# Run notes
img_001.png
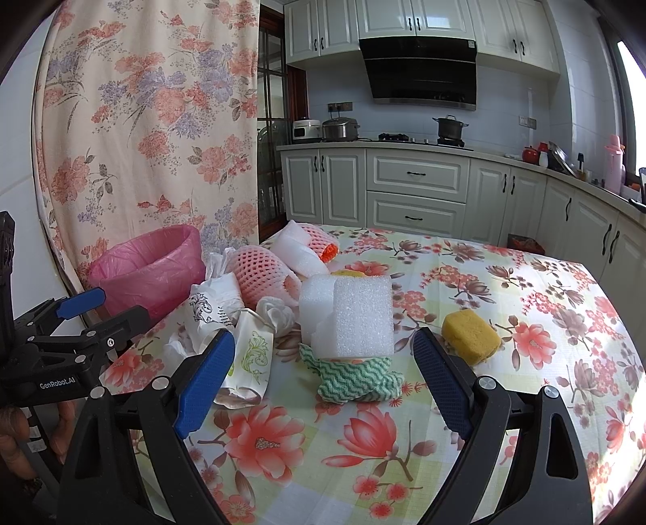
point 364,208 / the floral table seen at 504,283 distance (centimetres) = 156.9
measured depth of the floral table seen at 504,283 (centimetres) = 35.1
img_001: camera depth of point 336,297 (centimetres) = 19.8
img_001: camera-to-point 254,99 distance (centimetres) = 65.9
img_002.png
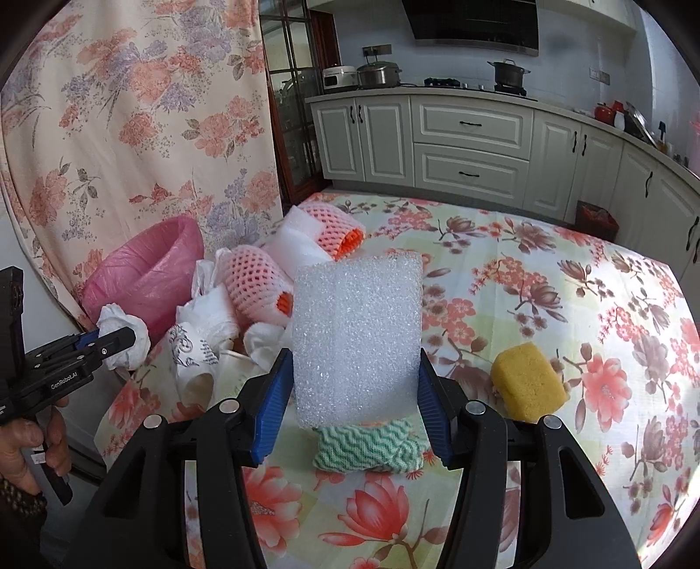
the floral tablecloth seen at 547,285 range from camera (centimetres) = 27.5
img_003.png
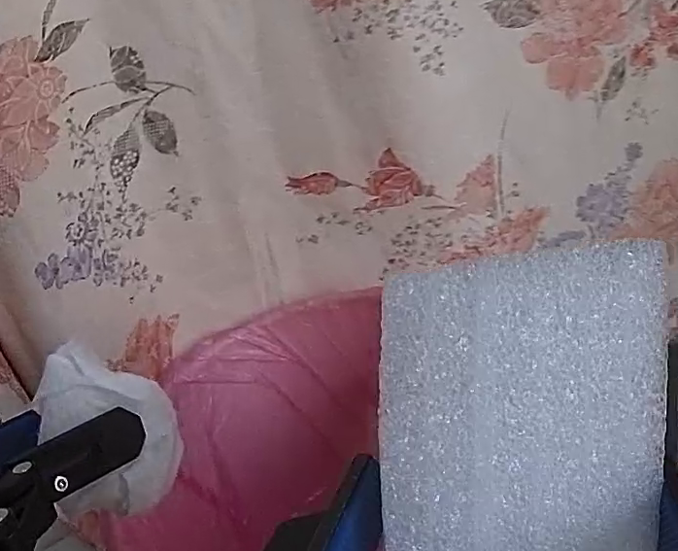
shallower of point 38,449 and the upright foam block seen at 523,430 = upright foam block seen at 523,430
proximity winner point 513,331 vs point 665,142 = point 513,331
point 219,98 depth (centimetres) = 35.9
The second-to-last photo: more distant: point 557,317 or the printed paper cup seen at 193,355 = point 557,317
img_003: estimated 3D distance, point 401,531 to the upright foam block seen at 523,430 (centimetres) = 2.8
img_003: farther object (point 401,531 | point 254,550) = point 254,550
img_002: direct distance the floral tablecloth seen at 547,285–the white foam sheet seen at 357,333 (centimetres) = 30.1
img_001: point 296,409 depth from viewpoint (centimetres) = 20.7
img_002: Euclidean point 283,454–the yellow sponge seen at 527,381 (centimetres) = 20.5
